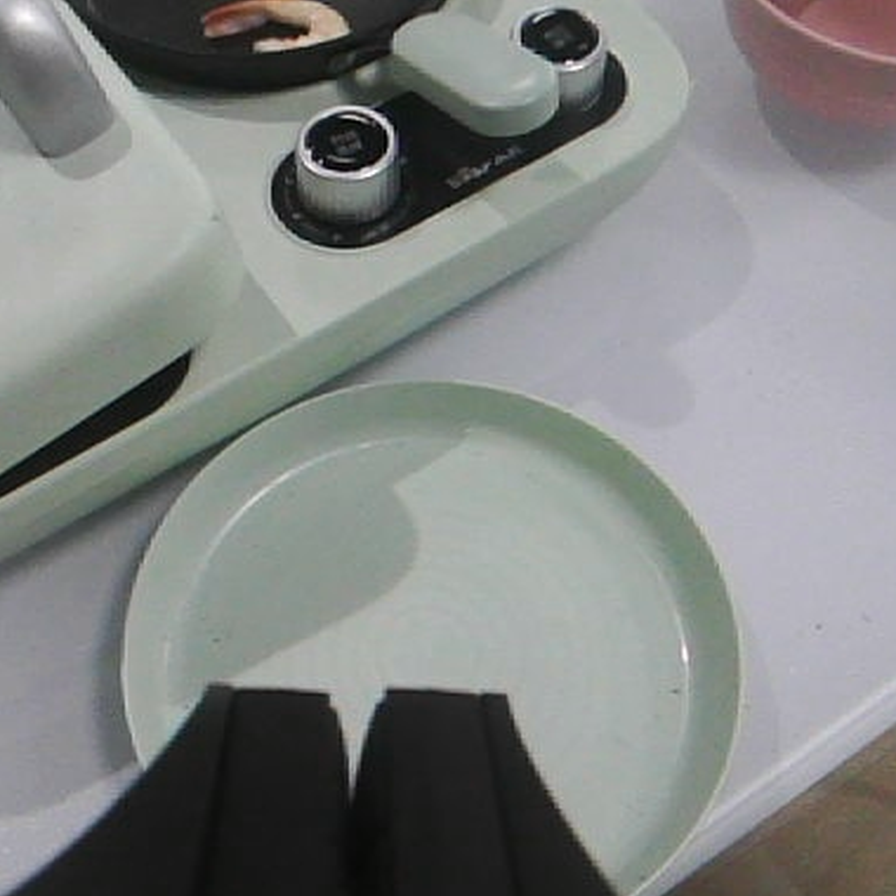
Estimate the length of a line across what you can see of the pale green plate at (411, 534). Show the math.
True size ≈ 18.2 cm
Opposite edges: (161, 527), (739, 692)
Apparent size = sqrt((739 - 161)^2 + (692 - 527)^2) = 601 px
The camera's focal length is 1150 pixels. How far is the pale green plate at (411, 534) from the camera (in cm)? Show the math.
Distance from the camera = focal length * true size / apparent size = 1150 * 18.2 / 601 = 34.8 cm
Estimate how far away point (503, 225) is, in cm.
37.1
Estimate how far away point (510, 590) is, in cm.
36.8
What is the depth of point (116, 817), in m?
0.090
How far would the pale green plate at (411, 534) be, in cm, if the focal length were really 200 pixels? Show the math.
Distance from the camera = focal length * true size / apparent size = 200 * 18.2 / 601 = 6.1 cm
